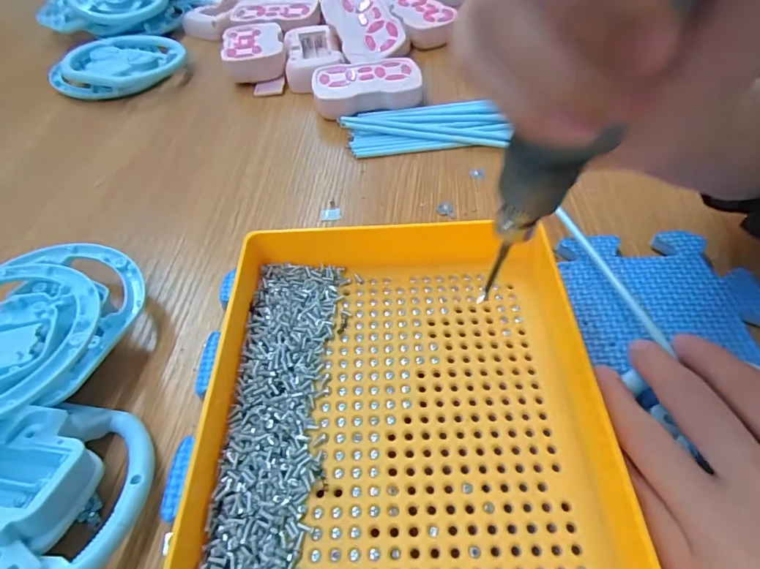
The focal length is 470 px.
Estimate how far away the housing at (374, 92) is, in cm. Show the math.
Edges: (313, 95), (423, 77)
Physical size ≈ 9.2 cm
Apparent size = sqrt((423 - 313)^2 + (95 - 77)^2) = 111 px
Depth = focal length * physical size / apparent size = 470 * 9.2 / 111 = 39.0 cm
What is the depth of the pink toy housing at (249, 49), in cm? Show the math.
Edges: (220, 53), (286, 53)
Physical size ≈ 6.2 cm
Apparent size = 286 - 220 = 66 px
Depth = focal length * physical size / apparent size = 470 * 6.2 / 66 = 44.2 cm
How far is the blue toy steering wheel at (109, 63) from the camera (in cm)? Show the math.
Edges: (48, 81), (187, 53)
Physical size ≈ 13.0 cm
Apparent size = sqrt((187 - 48)^2 + (81 - 53)^2) = 142 px
Depth = focal length * physical size / apparent size = 470 * 13.0 / 142 = 43.0 cm
